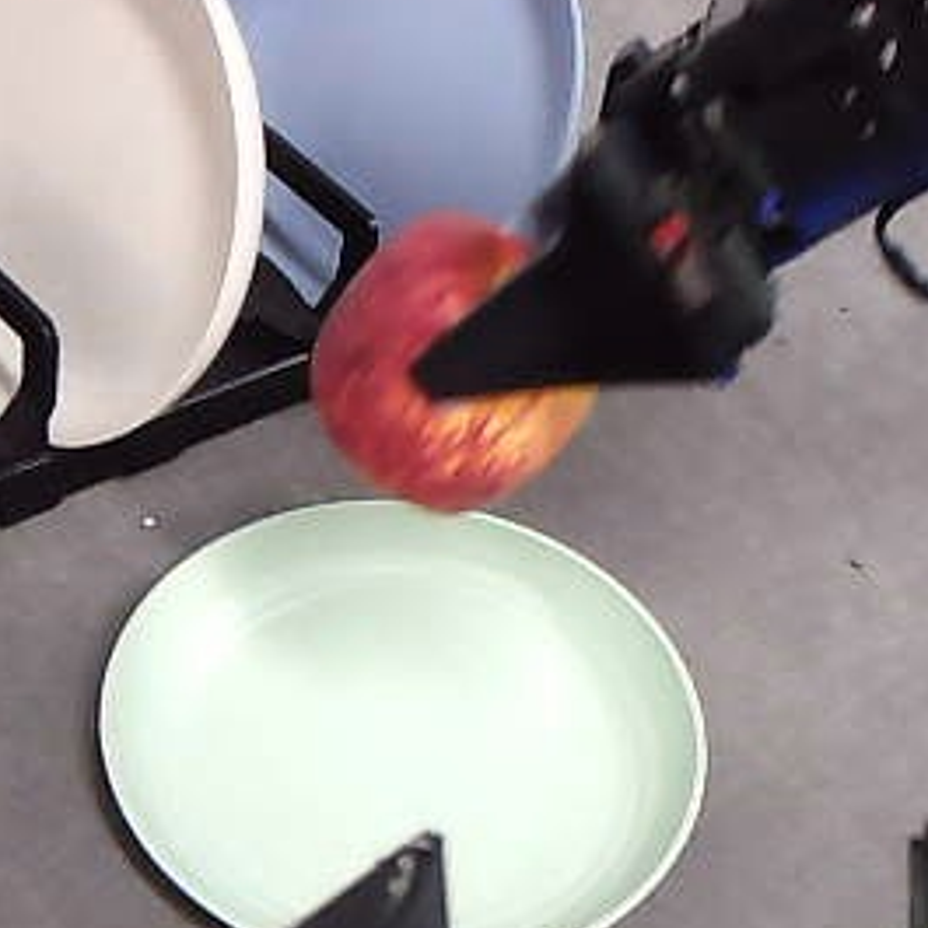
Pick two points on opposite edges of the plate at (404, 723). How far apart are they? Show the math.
Physical span ≈ 20.3 cm
Opposite edges: (102, 677), (704, 791)
Span in the image = √((704 − 102)² + (791 − 677)²) = 613 px
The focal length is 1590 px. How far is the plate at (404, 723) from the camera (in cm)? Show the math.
Depth = focal length × physical span / span in the image = 1590 × 20.3 / 613 = 52.7 cm
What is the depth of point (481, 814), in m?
0.533
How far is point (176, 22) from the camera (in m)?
0.538
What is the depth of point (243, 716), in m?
0.539
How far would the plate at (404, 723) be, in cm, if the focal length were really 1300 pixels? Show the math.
Depth = focal length × physical span / span in the image = 1300 × 20.3 / 613 = 43.1 cm
